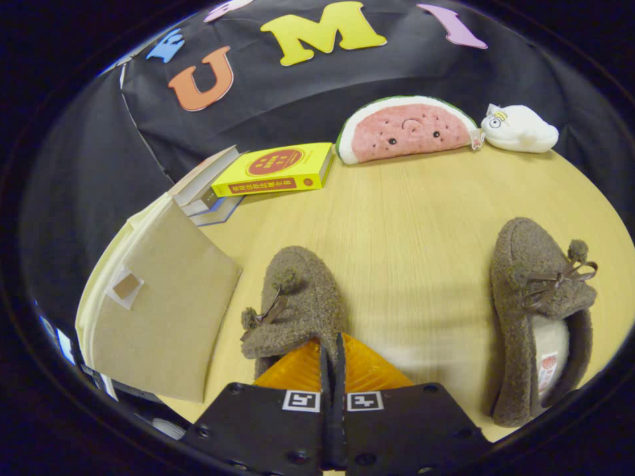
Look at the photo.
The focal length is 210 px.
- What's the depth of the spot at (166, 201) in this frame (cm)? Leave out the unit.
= 18.5
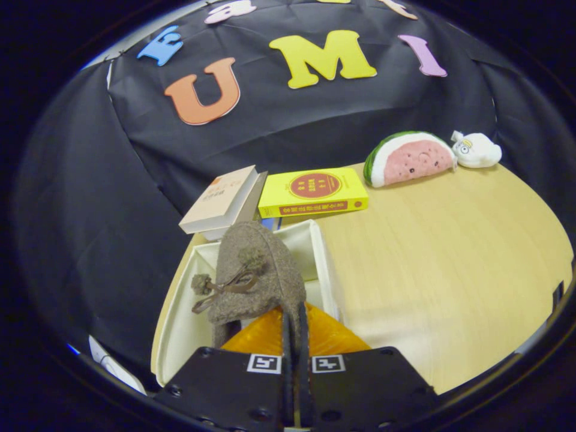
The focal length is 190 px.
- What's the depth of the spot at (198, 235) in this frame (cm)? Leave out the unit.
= 58.1
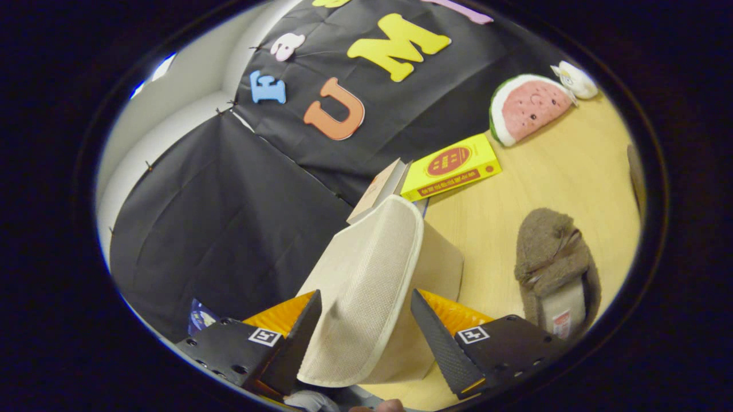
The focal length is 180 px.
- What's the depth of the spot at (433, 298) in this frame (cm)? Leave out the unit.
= 11.8
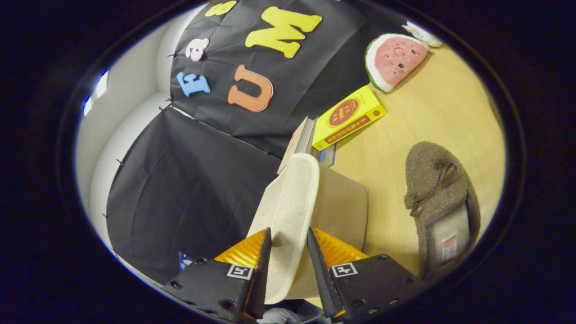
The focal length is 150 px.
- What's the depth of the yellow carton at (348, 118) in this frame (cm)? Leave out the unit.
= 37.9
